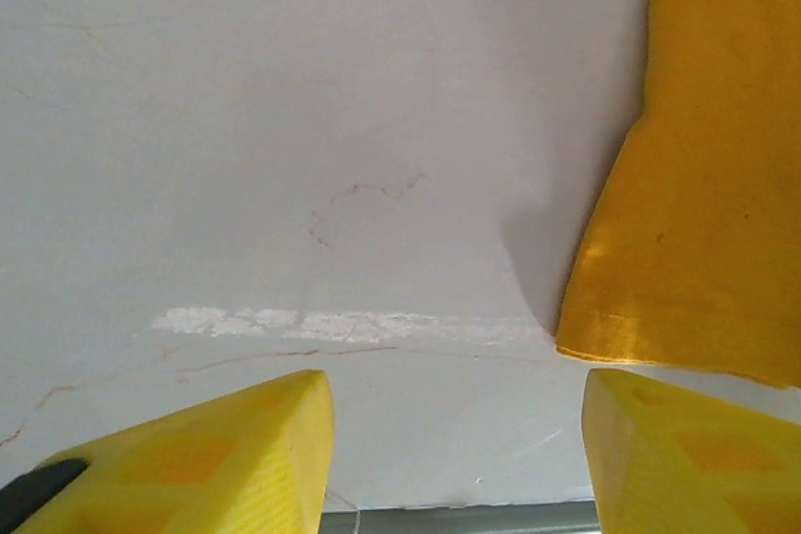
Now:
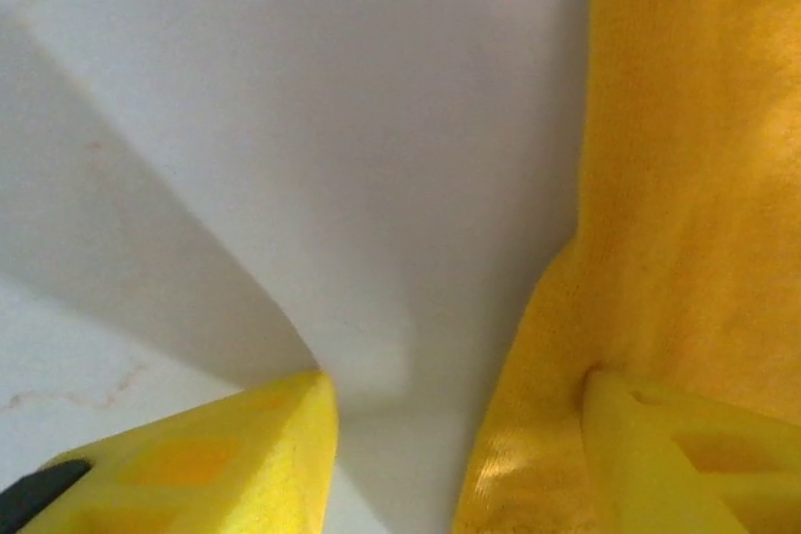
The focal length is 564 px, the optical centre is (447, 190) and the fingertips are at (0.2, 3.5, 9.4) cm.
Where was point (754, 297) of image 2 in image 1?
[717, 164]
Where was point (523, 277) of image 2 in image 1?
[611, 142]
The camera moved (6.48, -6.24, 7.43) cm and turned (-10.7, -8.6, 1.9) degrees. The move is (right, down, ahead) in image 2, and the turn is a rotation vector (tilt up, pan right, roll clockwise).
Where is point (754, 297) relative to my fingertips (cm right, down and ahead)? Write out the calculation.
In image 1: (717, 164)
Lens distortion: small
Corrected for the turn = (717, 164) rotated by (10.7, 8.6, -1.9) degrees = (838, 37)
Parallax in y = 37 - 297 = -260 px
Pixels from centre = 37 - 190 = -153 px
Depth = (focal length × move down - pixels from centre × move ahead) / parallax = (564 × (-6.24) - (-153) × 7.43) / (-260) = (-3519.36 - (-1136.79)) / (-260) = -2382.57 / (-260) = 9.2 cm
Right of the camera = (x - centre x) × depth / focal length = (754 - 447) × 9.2 / 564 = 5.0 cm
Down from the camera = (y - centre y) × depth / focal length = (297 - 190) × 9.2 / 564 = 1.7 cm
Offset = (right, down, depth) - fingertips = (5.0, 1.7, 9.2) - (0.2, 3.5, 9.4) = (4.8, -1.8, -0.2) cm
If I closed now, would that point be between the fingertips? maybe
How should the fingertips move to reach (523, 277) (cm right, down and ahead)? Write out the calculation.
In image 1: (611, 142)
Lens distortion: small
Corrected for the turn = (611, 142) rotated by (10.7, 8.6, -1.9) degrees = (712, 19)
Parallax in y = 19 - 277 = -258 px
Pixels from centre = 19 - 190 = -171 px
Depth = (focal length × move down - pixels from centre × move ahead) / parallax = (564 × (-6.24) - (-171) × 7.43) / (-258) = (-3519.36 - (-1270.53)) / (-258) = -2248.83 / (-258) = 8.7 cm
Right of the camera = (x - centre x) × depth / focal length = (523 - 447) × 8.7 / 564 = 1.2 cm
Down from the camera = (y - centre y) × depth / focal length = (277 - 190) × 8.7 / 564 = 1.3 cm
Offset = (right, down, depth) - fingertips = (1.2, 1.3, 8.7) - (0.2, 3.5, 9.4) = (1.0, -2.2, -0.7) cm
If I closed now, would that point be between the fingertips? no
